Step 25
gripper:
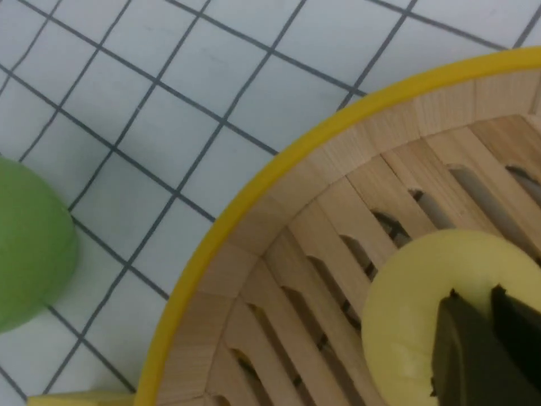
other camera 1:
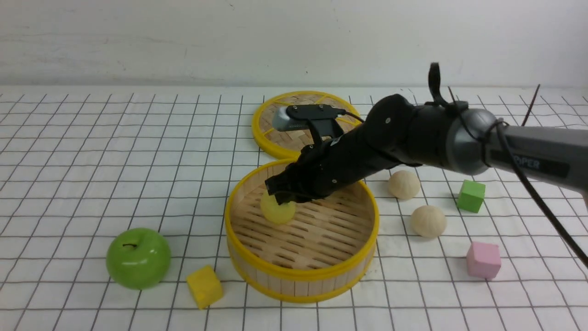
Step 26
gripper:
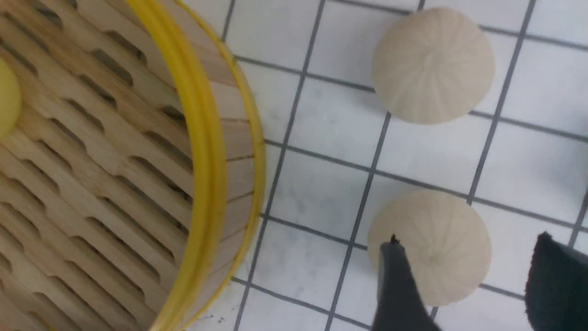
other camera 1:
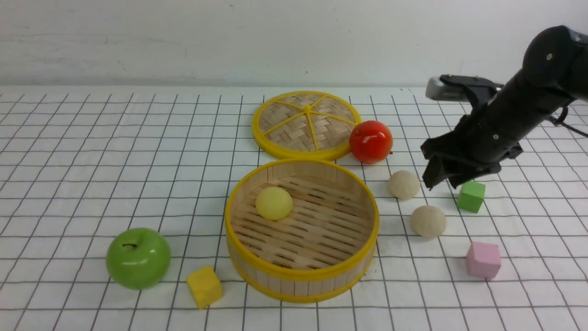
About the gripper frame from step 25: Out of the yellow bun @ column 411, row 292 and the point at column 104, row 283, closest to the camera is the yellow bun @ column 411, row 292.
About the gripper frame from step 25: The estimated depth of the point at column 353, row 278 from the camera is 17.4 cm.
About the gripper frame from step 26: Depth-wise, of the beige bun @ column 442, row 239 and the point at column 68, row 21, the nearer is the beige bun @ column 442, row 239.
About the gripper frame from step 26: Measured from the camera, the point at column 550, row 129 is 19.5 cm away.
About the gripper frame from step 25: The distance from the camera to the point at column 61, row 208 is 22.8 cm.
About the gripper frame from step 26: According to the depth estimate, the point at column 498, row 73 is 19.9 cm from the camera.
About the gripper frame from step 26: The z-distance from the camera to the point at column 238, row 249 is 21.6 cm.
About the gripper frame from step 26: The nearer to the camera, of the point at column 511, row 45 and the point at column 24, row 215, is the point at column 511, row 45.
